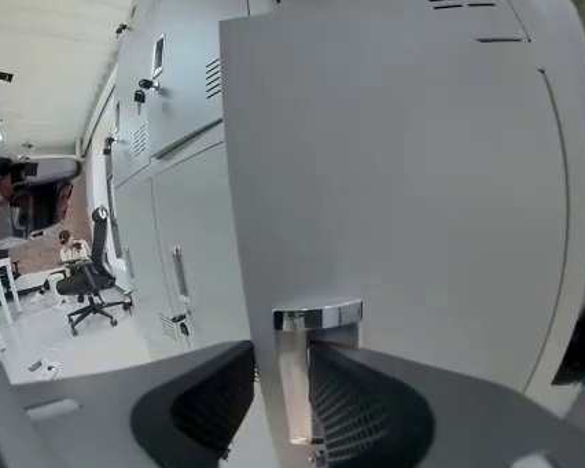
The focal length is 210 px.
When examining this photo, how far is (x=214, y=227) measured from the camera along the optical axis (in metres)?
0.281

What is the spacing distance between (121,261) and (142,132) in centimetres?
400.4

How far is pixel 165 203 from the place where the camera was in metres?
0.341

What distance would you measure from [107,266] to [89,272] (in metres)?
0.223

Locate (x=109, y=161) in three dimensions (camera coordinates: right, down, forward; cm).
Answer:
(-348.3, -142.6, 299.0)

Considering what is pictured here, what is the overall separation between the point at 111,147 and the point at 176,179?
1.444 ft

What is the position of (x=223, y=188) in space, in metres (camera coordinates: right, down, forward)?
(-0.092, -0.061, 0.262)

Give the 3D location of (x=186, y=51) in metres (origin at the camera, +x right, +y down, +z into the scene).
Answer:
(-0.176, -0.318, 0.260)

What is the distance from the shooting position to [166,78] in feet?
0.951

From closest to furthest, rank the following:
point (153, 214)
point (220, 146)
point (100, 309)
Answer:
point (220, 146), point (153, 214), point (100, 309)

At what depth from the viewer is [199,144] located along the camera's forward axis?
0.274 metres

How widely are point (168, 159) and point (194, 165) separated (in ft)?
0.280

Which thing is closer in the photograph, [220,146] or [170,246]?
[220,146]

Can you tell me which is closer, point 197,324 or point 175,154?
point 175,154

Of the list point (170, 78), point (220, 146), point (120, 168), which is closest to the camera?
point (220, 146)

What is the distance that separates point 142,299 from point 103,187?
13.500ft

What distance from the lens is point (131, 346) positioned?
1311 mm

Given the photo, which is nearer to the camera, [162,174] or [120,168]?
[162,174]

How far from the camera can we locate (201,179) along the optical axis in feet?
0.922

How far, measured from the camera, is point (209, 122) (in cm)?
25.4

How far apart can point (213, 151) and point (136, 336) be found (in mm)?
1992

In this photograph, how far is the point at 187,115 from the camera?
0.273m

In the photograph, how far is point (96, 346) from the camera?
49.08 inches
